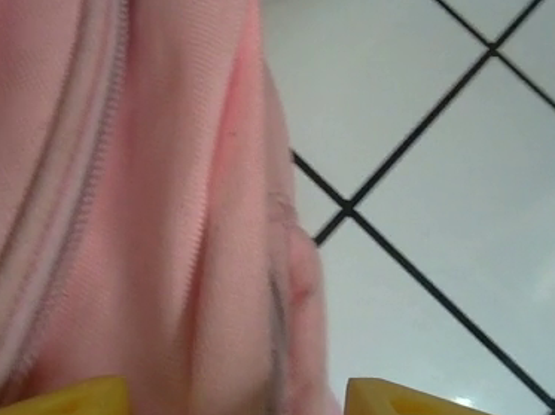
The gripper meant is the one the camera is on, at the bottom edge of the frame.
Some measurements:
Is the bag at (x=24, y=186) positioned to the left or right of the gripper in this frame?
left
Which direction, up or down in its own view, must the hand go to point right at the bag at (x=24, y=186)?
up
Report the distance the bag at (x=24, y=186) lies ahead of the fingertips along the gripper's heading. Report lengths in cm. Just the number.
1.4
